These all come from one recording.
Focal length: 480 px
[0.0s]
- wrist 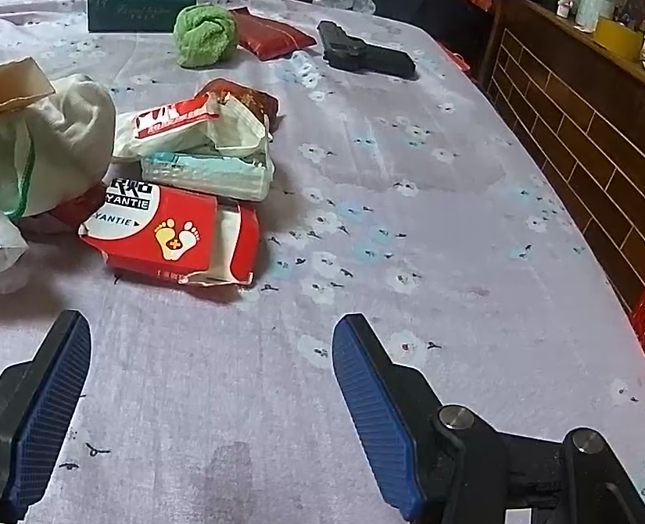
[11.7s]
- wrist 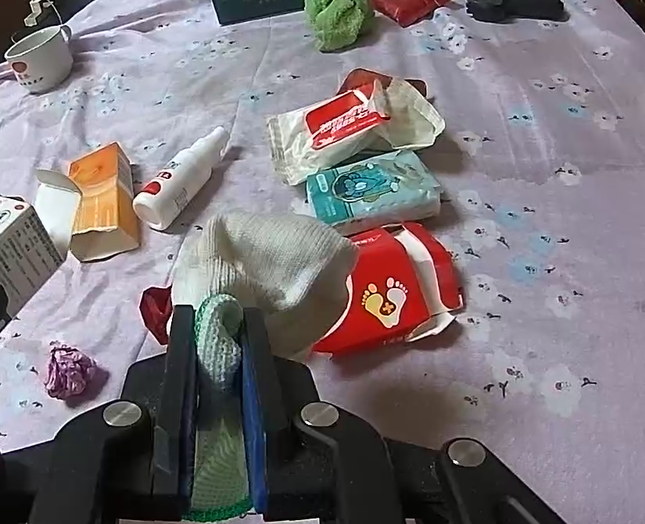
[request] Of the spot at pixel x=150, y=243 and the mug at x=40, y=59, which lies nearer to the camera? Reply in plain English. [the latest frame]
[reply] Comparing the spot at pixel x=150, y=243 with the mug at x=40, y=59, the nearer to the camera is the spot at pixel x=150, y=243.
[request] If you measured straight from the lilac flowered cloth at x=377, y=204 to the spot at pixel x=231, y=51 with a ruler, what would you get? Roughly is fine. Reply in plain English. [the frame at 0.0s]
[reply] Going straight from the lilac flowered cloth at x=377, y=204 to the spot at pixel x=231, y=51 covers 0.28 m.
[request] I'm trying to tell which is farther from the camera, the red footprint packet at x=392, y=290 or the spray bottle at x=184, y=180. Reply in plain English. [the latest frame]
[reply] In terms of distance to the camera, between the red footprint packet at x=392, y=290 and the spray bottle at x=184, y=180 the larger belongs to the spray bottle.
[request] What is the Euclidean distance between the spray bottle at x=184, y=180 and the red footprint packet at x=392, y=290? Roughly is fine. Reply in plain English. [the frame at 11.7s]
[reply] The vector from the spray bottle at x=184, y=180 to the red footprint packet at x=392, y=290 has a length of 0.17 m.
